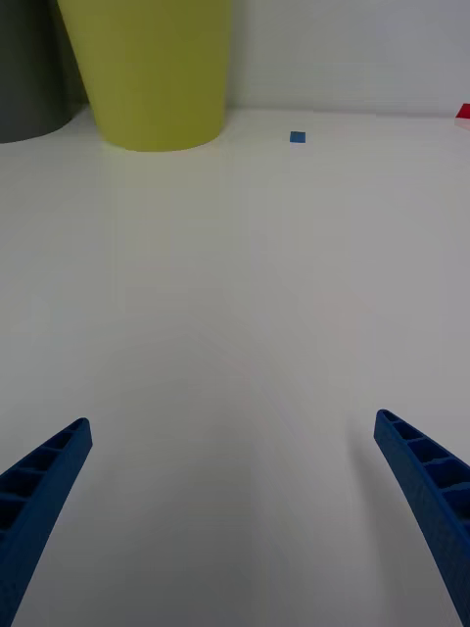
how far away is point column 356, row 452 from the camera in this shot
Round it. Tell me briefly. Measured from the camera, point column 356, row 452 is 18cm away.
If I'm looking through this camera, how far away is point column 49, row 597? Round it. Use a full sentence. The distance between the lens and point column 49, row 597 is 14cm.
How much distance separates the camera from point column 421, row 324? Round it. Use a full sentence. The distance from the camera to point column 421, row 324 is 24cm.
What distance is there between point column 421, row 324 and point column 248, row 215? Round it. Use a full sentence. As the crow flies, point column 421, row 324 to point column 248, row 215 is 17cm.
Taking depth into account, what's the distance between point column 356, row 452 and point column 139, row 65? Round it. Use a full sentence. Taking depth into account, point column 356, row 452 and point column 139, row 65 are 39cm apart.
Which one is deeper in the image, point column 248, row 215 or point column 133, row 485? Use a full sentence. Comparing point column 248, row 215 and point column 133, row 485, the more distant object is point column 248, row 215.
What is the distance between the camera and point column 139, row 65? Round it. Use a full sentence. The distance from the camera to point column 139, row 65 is 37cm.
